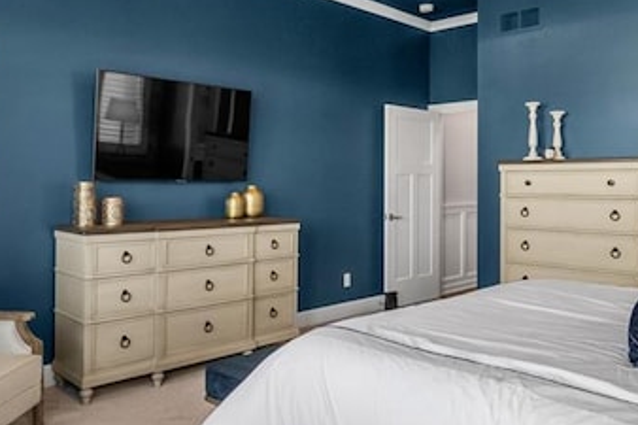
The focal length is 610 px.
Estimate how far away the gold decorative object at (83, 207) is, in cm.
369.4
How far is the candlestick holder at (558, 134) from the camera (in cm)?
474.0
